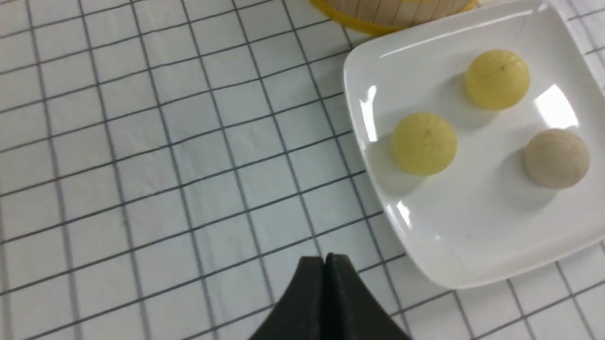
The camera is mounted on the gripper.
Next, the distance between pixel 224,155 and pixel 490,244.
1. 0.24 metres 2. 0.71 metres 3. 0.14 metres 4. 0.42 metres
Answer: 1.
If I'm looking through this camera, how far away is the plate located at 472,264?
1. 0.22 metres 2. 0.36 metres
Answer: 2.
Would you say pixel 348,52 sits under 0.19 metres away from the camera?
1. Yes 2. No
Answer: 2.
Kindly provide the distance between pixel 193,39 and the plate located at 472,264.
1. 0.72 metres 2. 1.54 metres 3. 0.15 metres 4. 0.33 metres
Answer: 4.
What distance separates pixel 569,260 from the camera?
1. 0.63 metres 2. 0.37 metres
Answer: 2.
